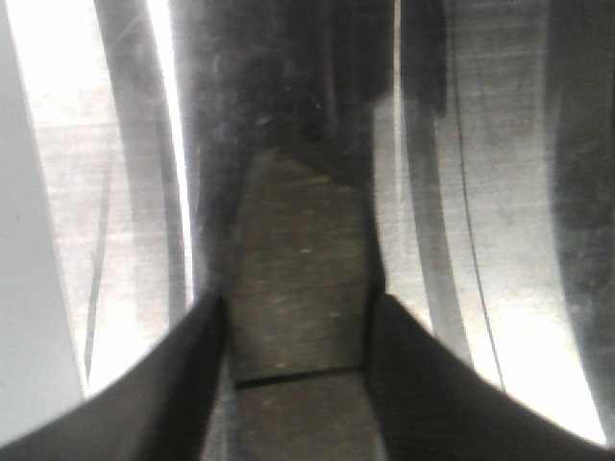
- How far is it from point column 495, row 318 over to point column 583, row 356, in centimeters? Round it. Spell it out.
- Three centimetres.
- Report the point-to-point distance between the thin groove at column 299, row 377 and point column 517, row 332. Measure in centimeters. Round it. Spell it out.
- Six centimetres.
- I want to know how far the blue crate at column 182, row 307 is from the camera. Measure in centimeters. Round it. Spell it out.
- Not in view.
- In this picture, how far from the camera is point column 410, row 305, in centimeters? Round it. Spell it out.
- Thirteen centimetres.
